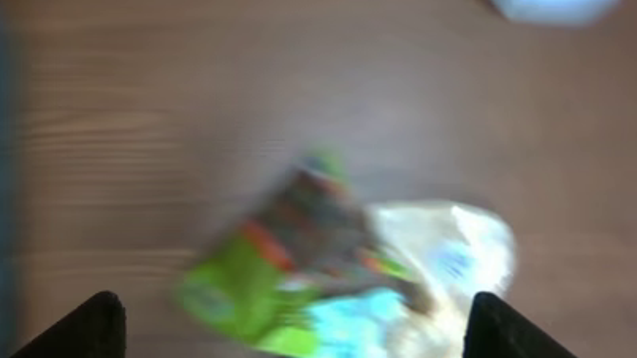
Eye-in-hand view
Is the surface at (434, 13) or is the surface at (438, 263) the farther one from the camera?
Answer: In this photo, of the surface at (434, 13) and the surface at (438, 263), the more distant one is the surface at (434, 13).
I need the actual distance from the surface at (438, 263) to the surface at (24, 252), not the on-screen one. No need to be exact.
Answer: Straight-line distance, the surface at (438, 263) to the surface at (24, 252): 352 mm.
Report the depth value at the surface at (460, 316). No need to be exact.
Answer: Measured from the camera, the surface at (460, 316) is 423 mm away.
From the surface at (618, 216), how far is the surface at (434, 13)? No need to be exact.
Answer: Straight-line distance, the surface at (618, 216) to the surface at (434, 13): 258 mm.
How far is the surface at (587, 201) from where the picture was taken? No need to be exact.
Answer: The camera's distance to the surface at (587, 201) comes out to 499 mm.
